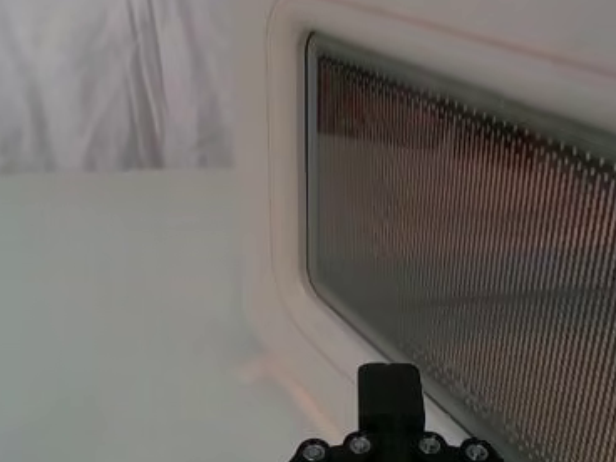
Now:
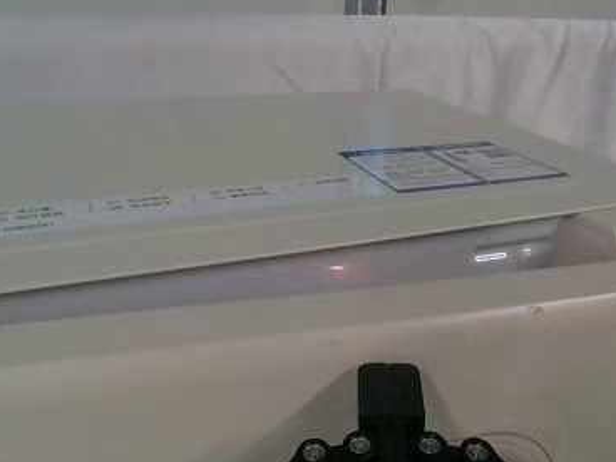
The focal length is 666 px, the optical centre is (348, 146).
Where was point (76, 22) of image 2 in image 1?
out of view
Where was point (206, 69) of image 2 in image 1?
out of view
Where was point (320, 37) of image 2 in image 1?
out of view
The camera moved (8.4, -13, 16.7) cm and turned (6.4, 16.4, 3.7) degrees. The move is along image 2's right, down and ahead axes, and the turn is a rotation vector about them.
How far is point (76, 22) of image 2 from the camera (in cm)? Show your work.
Same point in image 1: out of view, so can't triangulate
Depth by eye ≈ 49.3 cm
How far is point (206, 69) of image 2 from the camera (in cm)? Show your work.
Same point in image 1: out of view, so can't triangulate
Depth by eye ≈ 52.8 cm
